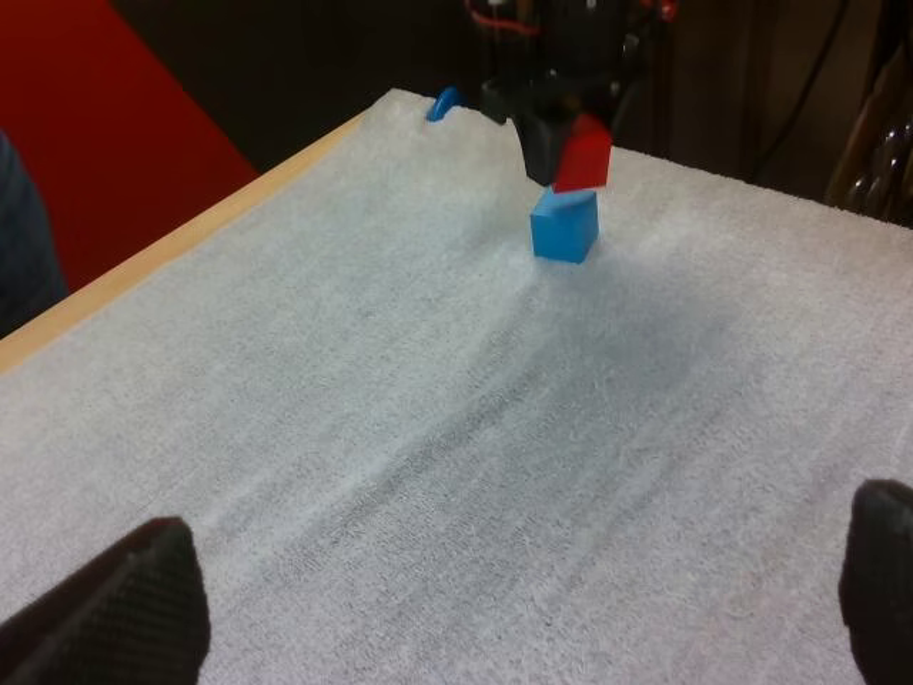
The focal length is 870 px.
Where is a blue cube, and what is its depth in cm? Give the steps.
Pixel: (565, 217)
Endpoints: (562, 260), (567, 193)
Size in pixels = sqrt((567 - 562)^2 + (260 - 193)^2) = 67 px
Real size ≈ 4.8 cm
Depth = focal length * real size / size in pixels = 870 * 4.8 / 67 = 62.3 cm
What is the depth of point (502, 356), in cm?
56.2
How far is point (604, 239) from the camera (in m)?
0.64
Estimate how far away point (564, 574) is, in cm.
44.4
